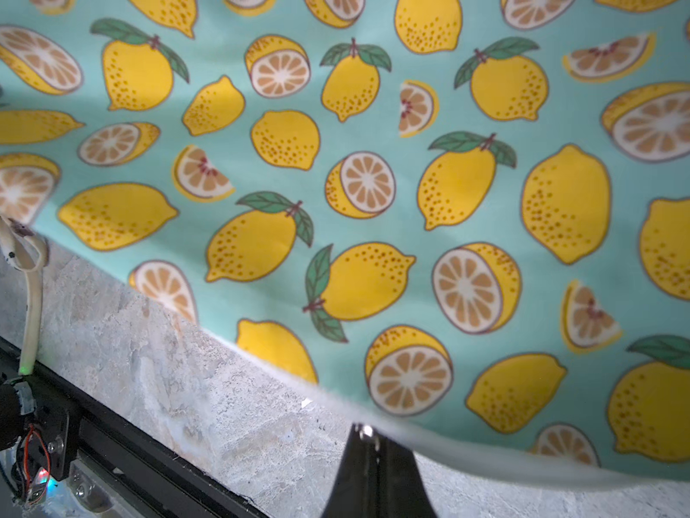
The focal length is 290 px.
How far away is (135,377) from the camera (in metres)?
0.280

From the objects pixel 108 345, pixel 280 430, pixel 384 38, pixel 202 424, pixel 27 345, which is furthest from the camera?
pixel 27 345

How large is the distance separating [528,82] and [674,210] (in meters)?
0.082

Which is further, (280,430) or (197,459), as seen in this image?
(197,459)

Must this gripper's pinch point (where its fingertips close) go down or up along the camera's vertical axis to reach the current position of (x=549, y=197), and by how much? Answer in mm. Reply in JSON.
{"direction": "up", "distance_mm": 76}

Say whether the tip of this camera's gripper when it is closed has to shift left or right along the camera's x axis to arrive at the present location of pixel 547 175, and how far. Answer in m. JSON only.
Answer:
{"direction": "right", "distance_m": 0.084}

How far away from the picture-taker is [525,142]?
13.1cm

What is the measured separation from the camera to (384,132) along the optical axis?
0.484 ft

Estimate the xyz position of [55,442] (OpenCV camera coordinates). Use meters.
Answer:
(-0.283, 0.168, 0.312)

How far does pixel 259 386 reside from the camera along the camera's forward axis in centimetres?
21.1

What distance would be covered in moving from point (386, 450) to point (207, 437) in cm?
21.4

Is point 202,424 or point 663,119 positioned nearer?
point 663,119

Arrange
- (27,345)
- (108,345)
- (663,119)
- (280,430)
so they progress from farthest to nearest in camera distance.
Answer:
(27,345), (108,345), (280,430), (663,119)

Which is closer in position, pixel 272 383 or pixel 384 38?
pixel 384 38

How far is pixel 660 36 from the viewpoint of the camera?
115 millimetres

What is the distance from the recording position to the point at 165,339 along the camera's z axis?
0.263 metres

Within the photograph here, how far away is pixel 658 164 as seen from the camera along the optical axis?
11.1cm

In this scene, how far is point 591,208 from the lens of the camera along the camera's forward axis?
0.119 meters

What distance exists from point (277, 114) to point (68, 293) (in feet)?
1.121

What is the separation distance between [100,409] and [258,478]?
0.196 meters

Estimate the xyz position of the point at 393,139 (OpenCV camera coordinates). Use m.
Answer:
(0.025, -0.057, 0.146)

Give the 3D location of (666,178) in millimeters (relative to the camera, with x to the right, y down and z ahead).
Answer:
(135, -32, 110)

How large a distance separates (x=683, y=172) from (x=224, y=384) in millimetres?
285

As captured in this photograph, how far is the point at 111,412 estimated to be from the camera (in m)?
0.292

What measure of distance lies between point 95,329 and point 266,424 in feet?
0.747

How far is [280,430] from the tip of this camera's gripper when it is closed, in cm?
13.1

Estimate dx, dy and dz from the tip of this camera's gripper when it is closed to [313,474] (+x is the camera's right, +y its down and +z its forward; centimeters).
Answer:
(-2.8, 7.7, 9.2)
